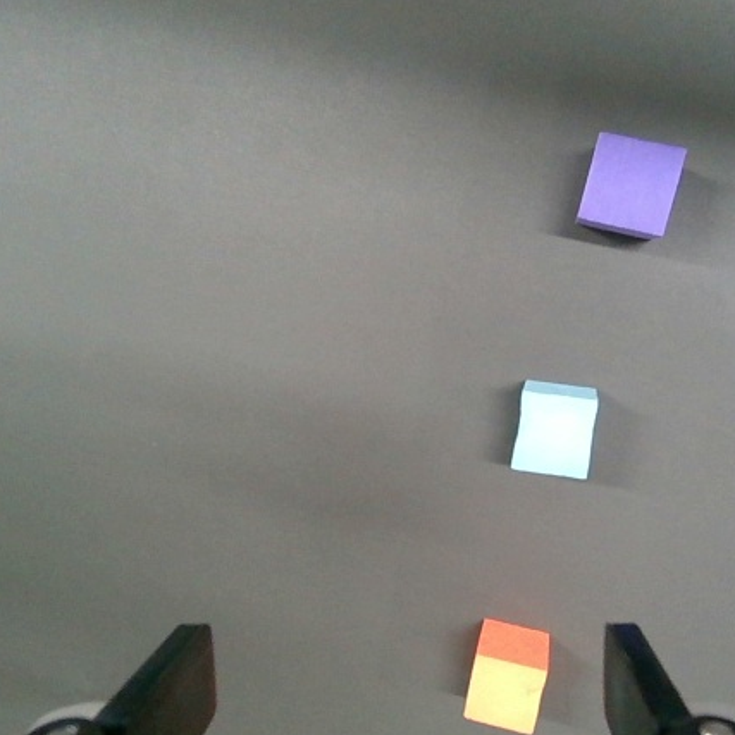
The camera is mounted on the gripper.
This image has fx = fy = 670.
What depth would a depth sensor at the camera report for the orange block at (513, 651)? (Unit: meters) Depth: 0.56 m.
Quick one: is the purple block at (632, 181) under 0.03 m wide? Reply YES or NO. NO
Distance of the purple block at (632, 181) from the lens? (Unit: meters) Its depth is about 0.46 m.
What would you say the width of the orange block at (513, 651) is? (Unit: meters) Looks like 0.06 m.
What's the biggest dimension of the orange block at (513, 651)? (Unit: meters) I'd guess 0.08 m.
